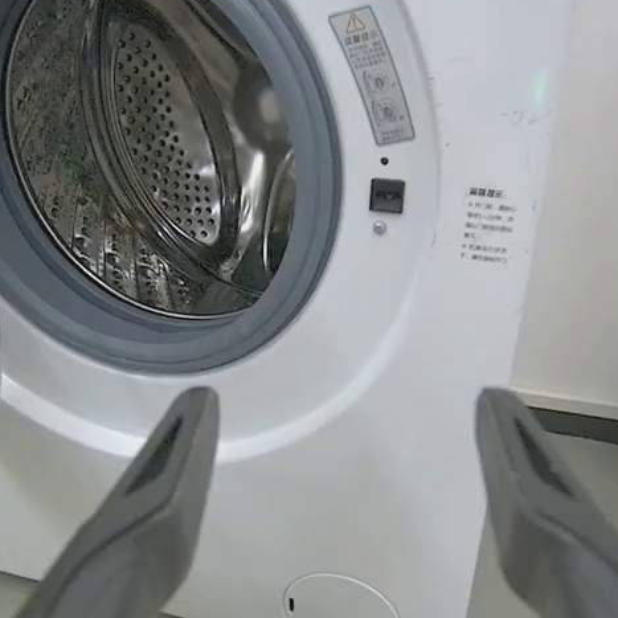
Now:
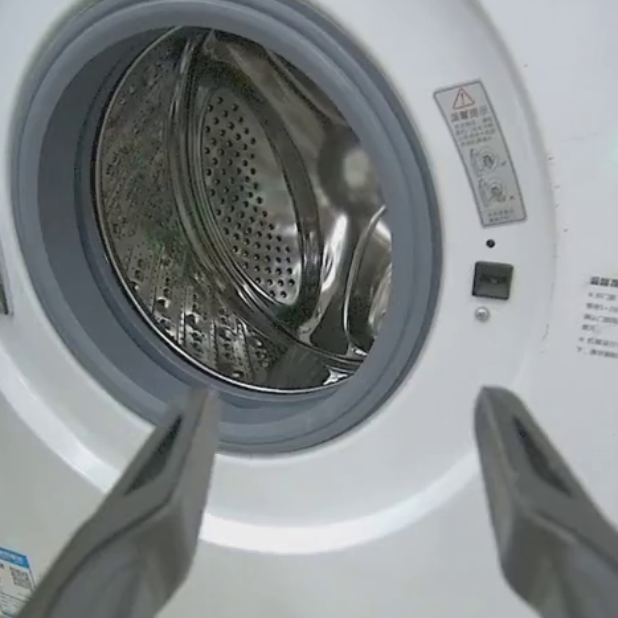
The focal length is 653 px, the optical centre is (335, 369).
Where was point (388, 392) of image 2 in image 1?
[297, 306]
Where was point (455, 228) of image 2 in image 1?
[353, 147]
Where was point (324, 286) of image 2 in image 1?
[244, 226]
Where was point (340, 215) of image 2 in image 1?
[257, 153]
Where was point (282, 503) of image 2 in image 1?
hidden
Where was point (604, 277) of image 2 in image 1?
[481, 187]
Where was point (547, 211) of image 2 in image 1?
[431, 128]
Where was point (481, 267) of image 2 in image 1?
[376, 184]
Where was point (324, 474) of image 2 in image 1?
[243, 388]
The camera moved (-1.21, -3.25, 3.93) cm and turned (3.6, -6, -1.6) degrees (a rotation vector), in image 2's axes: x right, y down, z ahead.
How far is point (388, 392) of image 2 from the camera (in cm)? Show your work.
Match in image 1: (297, 306)
Lens distortion: small
Without the rotation = (297, 306) rotated by (-3.6, 6, 1.6) degrees = (367, 347)
Parallax in y = 347 - 392 = -45 px
Pixels from centre = 347 - 369 = -22 px
Depth = (focal length × move down - pixels from centre × move ahead) / parallax = (653 × (-3.25) - (-22) × 3.93) / (-45) = (-2122.25 - (-86.46)) / (-45) = -2035.79 / (-45) = 45.2 cm
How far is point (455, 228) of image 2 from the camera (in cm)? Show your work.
Match in image 1: (353, 147)
Lens distortion: small
Without the rotation = (353, 147) rotated by (-3.6, 6, 1.6) degrees = (426, 192)
Parallax in y = 192 - 228 = -36 px
Pixels from centre = 192 - 369 = -177 px
Depth = (focal length × move down - pixels from centre × move ahead) / parallax = (653 × (-3.25) - (-177) × 3.93) / (-36) = (-2122.25 - (-695.61)) / (-36) = -1426.64 / (-36) = 39.6 cm
